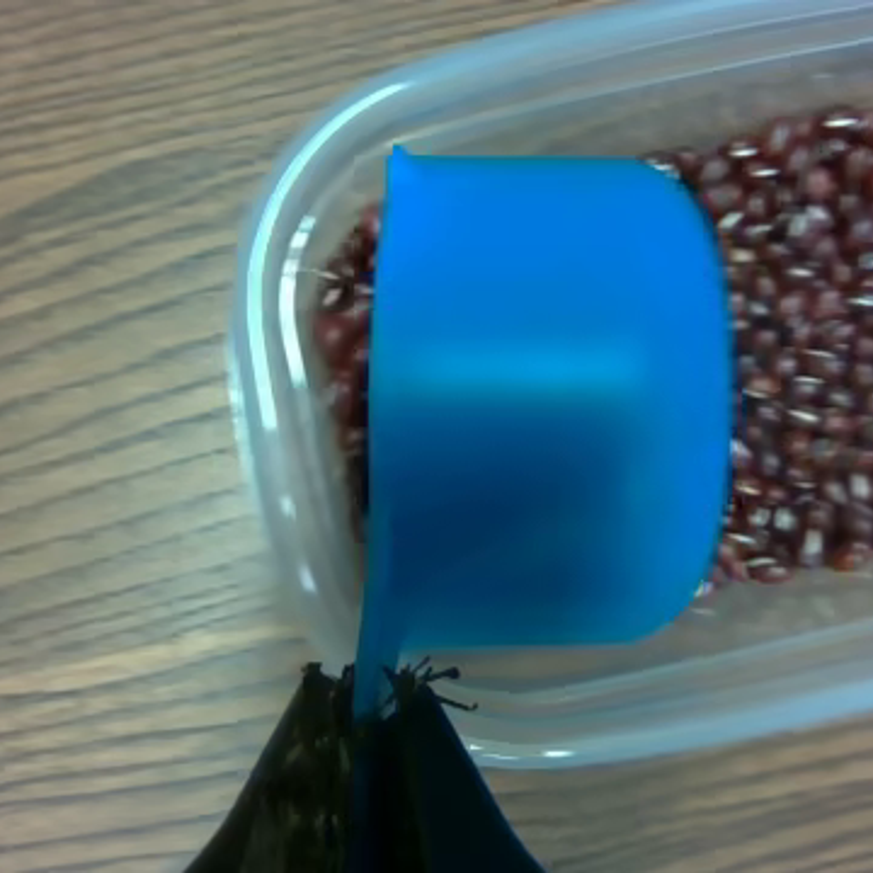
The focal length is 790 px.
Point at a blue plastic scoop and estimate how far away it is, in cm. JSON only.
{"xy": [551, 398], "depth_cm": 10.1}
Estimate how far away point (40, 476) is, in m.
0.195
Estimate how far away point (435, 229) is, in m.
0.108
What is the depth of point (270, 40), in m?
0.199
